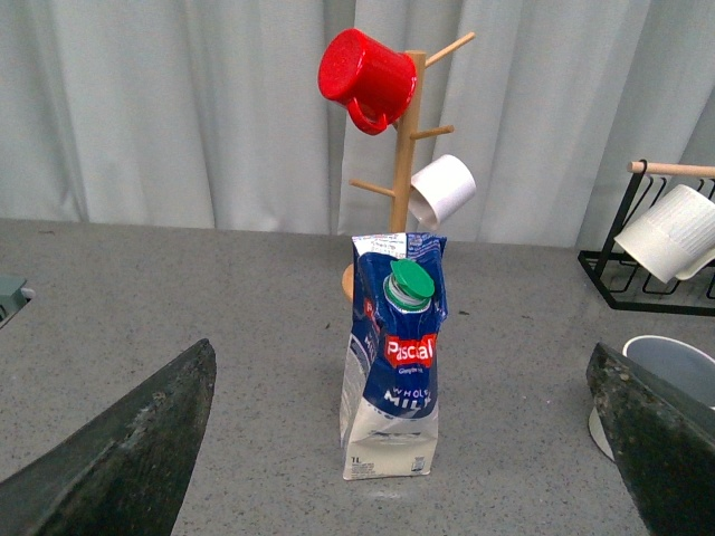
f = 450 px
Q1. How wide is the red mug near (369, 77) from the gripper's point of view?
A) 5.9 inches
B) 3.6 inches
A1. B

